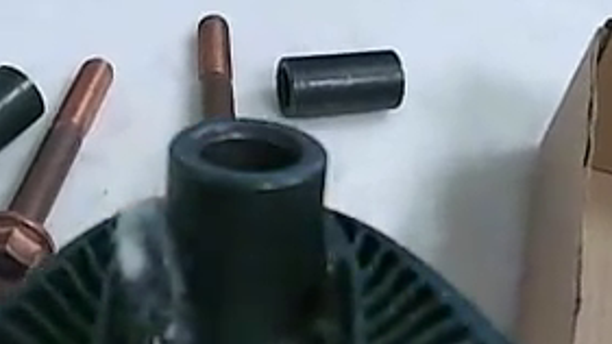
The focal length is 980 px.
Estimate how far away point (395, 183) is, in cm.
28.9
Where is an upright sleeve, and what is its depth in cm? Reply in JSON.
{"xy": [236, 305], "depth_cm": 11.8}
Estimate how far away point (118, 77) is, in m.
0.305
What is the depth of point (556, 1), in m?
0.369
